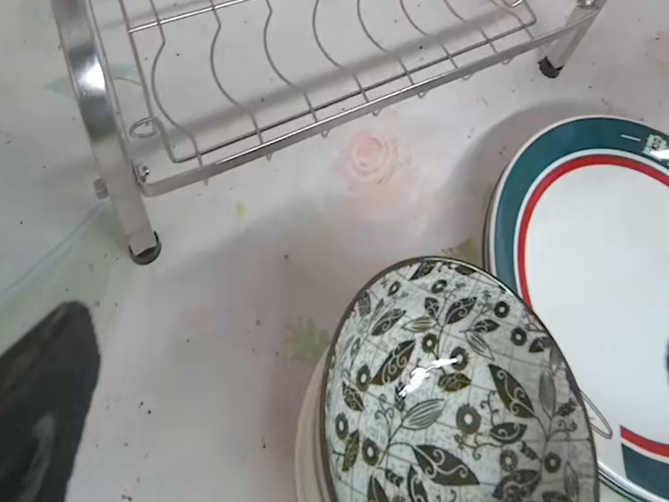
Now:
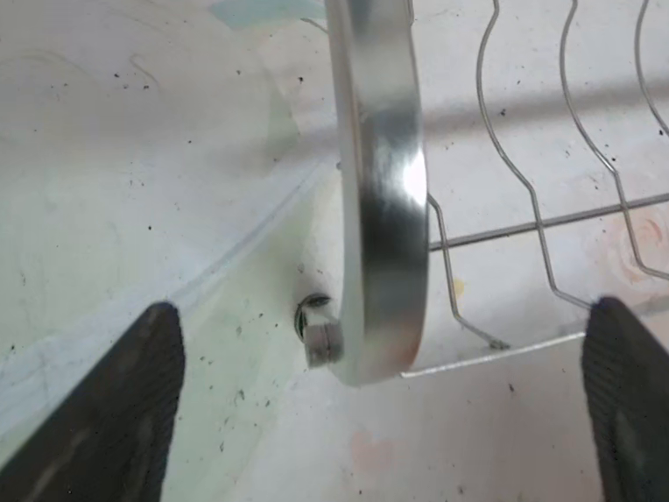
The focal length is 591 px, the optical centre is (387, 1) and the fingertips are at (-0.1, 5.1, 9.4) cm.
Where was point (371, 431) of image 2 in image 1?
[192, 304]
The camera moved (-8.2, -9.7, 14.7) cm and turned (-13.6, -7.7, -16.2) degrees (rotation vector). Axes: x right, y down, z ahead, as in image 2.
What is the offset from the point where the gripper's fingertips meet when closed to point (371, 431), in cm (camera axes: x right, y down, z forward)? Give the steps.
In image 1: (192, 304)
Lens distortion: small
Without the rotation = (192, 304) rotated by (13.6, 7.7, 16.2) degrees = (238, 90)
Disparity in y = 90 - 431 = -341 px
Pixels from centre = 90 - 1 = 89 px
Depth = (focal length * move down - pixels from centre * move ahead) / disparity = (591 * (-9.7) - 89 * 14.7) / (-341) = (-5732.7 - 1308.3) / (-341) = -7041 / (-341) = 20.6 cm
Right of the camera ≈ -0.5 cm
Down from the camera ≈ 14.0 cm
Offset = (right, down, depth) - fingertips = (-0.5, 14.0, 20.6) - (-0.1, 5.1, 9.4) = (-0.4, 8.9, 11.2) cm
If I closed now, would that point be between the fingertips? no
